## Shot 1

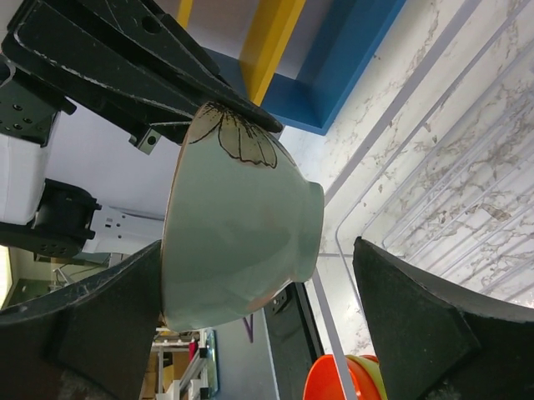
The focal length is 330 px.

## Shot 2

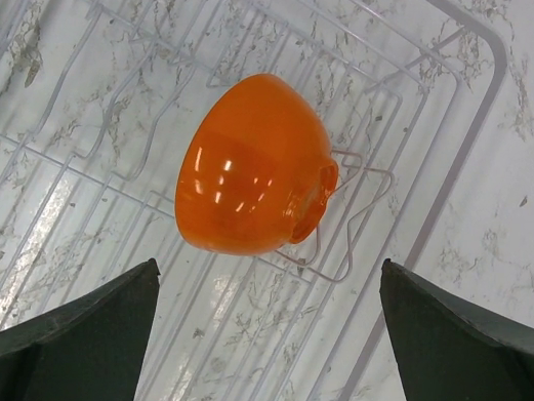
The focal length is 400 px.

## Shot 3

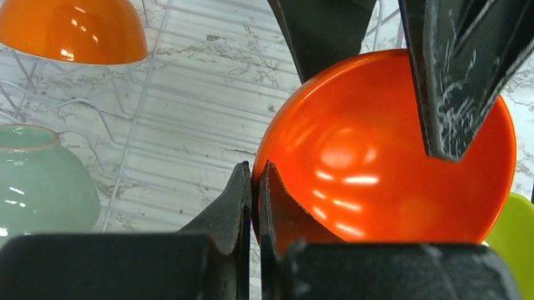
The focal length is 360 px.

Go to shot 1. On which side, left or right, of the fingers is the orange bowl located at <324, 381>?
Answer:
right
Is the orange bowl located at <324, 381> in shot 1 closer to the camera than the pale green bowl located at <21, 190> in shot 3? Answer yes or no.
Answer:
no
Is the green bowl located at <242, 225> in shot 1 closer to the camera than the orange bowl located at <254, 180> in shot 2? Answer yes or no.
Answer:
yes
